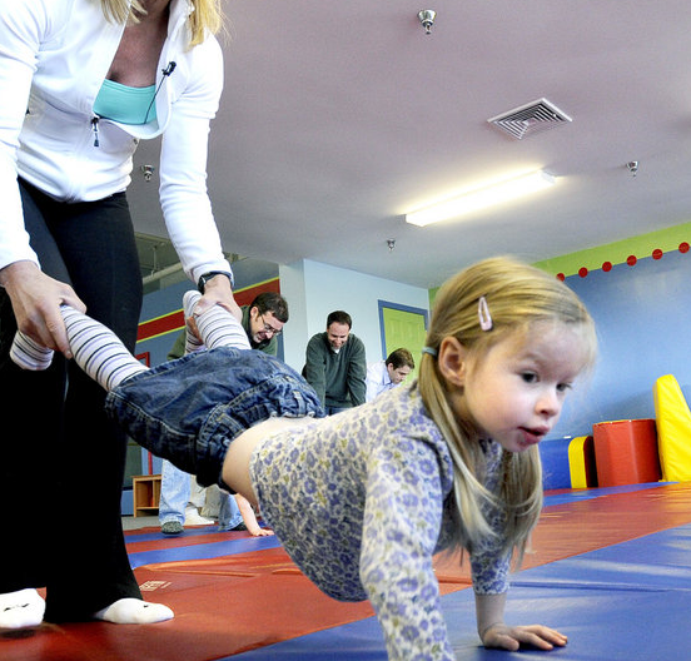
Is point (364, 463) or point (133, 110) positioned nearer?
point (364, 463)

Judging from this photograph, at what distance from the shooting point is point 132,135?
54.0 inches

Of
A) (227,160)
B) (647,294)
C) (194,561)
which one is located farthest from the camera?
(647,294)

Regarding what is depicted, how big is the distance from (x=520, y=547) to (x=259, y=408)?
0.40 meters

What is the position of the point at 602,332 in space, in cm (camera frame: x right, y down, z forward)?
(250, 2, 768)

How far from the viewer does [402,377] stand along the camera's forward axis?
4.89 meters

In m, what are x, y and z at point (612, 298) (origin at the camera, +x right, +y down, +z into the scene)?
(2.66, -0.32, 7.87)

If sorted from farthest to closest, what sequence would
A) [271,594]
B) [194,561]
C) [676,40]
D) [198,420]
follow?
1. [676,40]
2. [194,561]
3. [271,594]
4. [198,420]

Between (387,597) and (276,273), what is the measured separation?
742cm

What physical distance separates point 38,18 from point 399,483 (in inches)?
37.0

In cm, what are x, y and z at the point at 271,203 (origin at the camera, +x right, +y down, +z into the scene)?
(-59, -100, 600)

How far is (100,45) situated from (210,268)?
43 cm

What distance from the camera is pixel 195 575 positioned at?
211 cm

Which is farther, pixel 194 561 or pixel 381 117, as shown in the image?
pixel 381 117

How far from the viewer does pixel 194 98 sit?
1.51m

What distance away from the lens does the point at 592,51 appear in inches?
168

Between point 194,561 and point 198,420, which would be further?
point 194,561

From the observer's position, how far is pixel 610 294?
789cm

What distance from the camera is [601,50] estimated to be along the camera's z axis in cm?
426

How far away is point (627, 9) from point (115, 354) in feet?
12.0

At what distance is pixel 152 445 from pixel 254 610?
0.47 meters

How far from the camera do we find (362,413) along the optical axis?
899 millimetres

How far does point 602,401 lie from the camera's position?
7881mm
